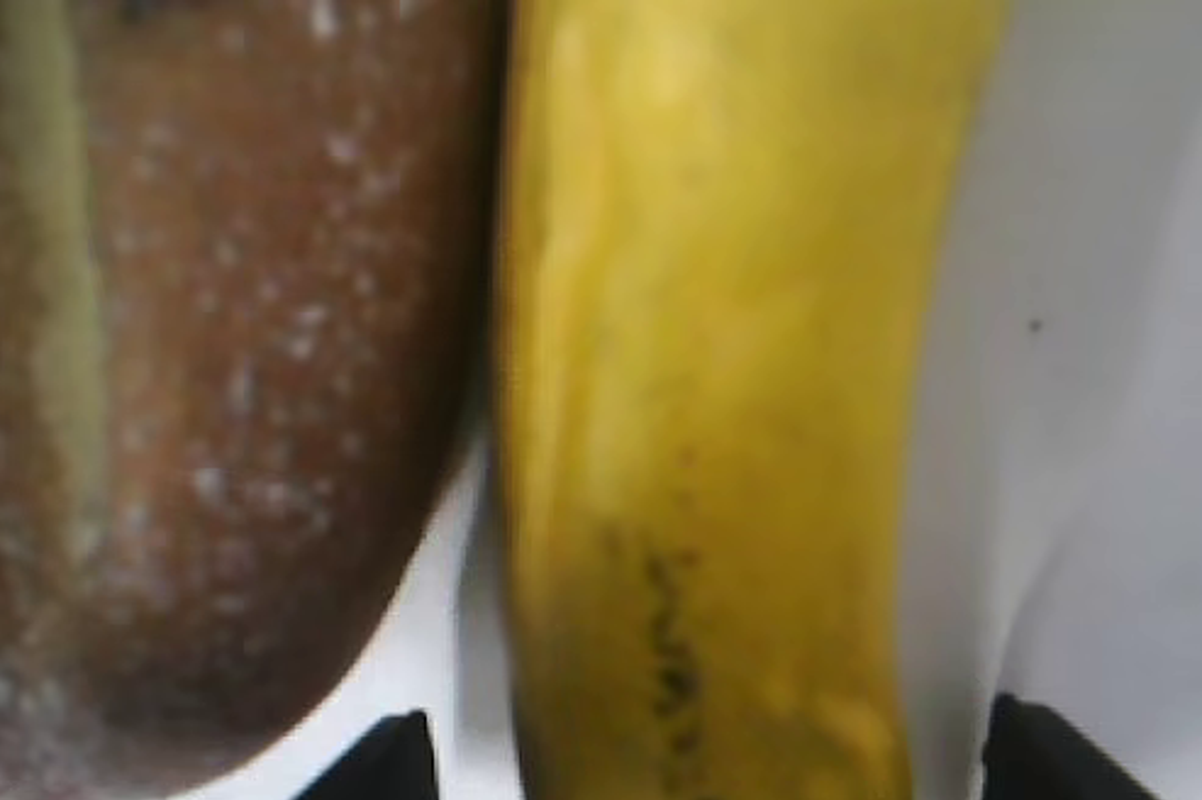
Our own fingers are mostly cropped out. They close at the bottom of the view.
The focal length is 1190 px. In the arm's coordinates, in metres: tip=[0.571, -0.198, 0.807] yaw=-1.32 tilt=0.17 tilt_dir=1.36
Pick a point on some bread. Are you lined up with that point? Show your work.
Bread: pixel (210, 208)
Where the gripper would land: (706, 792)
Gap right in the image: about -0.024 m
Gap up in the image: about 0.060 m
Image right, in the arm's axes = (cos(yaw), sin(yaw)) = (cos(-1.32), sin(-1.32)) = (0.248, -0.969)
Image up, in the arm's axes = (-sin(yaw), cos(yaw)) = (0.969, 0.248)
Move = gap right * image right + gap up * image up = -0.024 * (0.248, -0.969) + 0.060 * (0.969, 0.248) = (0.052, 0.038) m
New position = tip + move = (0.571, -0.198) + (0.052, 0.038) = (0.623, -0.160) m
Length of the move = sqrt(0.052^2 + 0.038^2) = 0.064 m
Lined up (within 0.02 m)? 0.064 >= 0.02, so no
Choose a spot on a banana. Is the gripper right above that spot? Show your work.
Banana: pixel (730, 169)
Where the gripper would land: (706, 792)
Gap right in the image: about 0.004 m
Gap up in the image: about 0.062 m
Image right, in the arm's axes = (cos(yaw), sin(yaw)) = (cos(-1.32), sin(-1.32)) = (0.248, -0.969)
Image up, in the arm's axes = (-sin(yaw), cos(yaw)) = (0.969, 0.248)
Move = gap right * image right + gap up * image up = 0.004 * (0.248, -0.969) + 0.062 * (0.969, 0.248) = (0.061, 0.011) m
New position = tip + move = (0.571, -0.198) + (0.061, 0.011) = (0.632, -0.187) m
Length of the move = sqrt(0.061^2 + 0.011^2) = 0.062 m
Lined up (within 0.02 m)? 0.062 >= 0.02, so no
